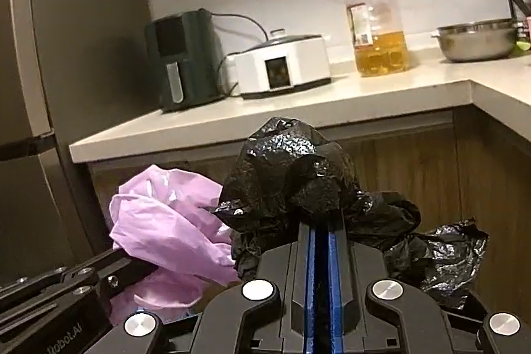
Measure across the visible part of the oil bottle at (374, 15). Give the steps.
Real span ≈ 15.5 cm
Edge pixels: (347, 21), (400, 11)
Apparent span = √((400 - 347)² + (21 - 11)²) = 54 px
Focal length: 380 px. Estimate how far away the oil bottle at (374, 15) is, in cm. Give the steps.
Distance = focal length · real span / apparent span = 380 · 15.5 / 54 = 109.1 cm
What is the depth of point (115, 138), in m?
0.81
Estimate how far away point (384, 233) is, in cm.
12.5
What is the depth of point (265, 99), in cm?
94.4
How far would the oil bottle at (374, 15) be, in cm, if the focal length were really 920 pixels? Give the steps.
Distance = focal length · real span / apparent span = 920 · 15.5 / 54 = 264.1 cm
